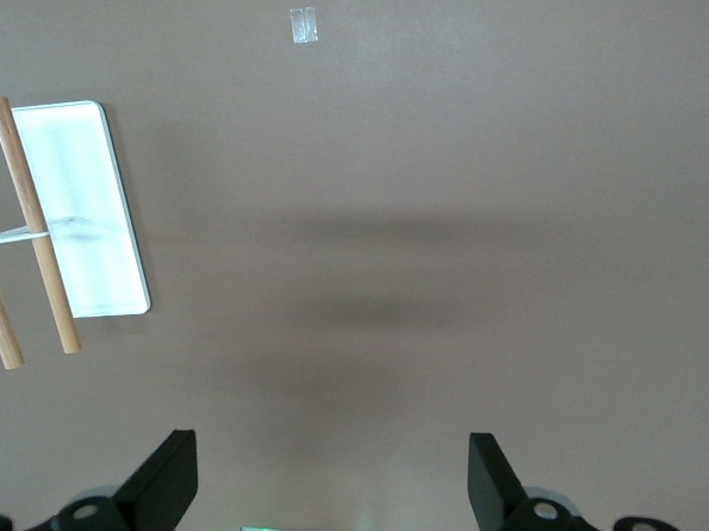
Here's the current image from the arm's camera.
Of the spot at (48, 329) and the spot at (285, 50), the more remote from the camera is the spot at (48, 329).
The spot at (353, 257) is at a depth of 20.3 inches.
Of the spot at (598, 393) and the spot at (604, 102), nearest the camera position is the spot at (604, 102).
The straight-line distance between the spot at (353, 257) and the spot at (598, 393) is 13.1 inches.
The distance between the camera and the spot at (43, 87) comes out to 19.2 inches.
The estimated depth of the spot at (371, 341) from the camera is 21.4 inches.
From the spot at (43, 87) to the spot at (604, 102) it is 22.6 inches.
